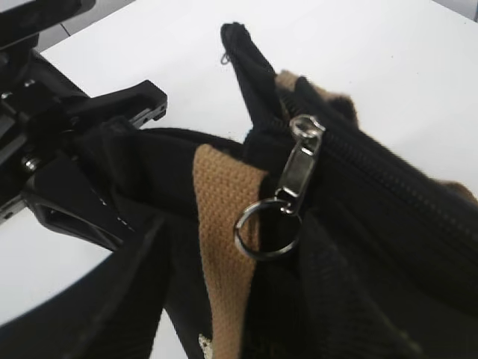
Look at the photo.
Q: How far is the zipper at [295, 172] from my fingertips? Tell me briefly.
A: Around 3.4 cm to the zipper at [295, 172].
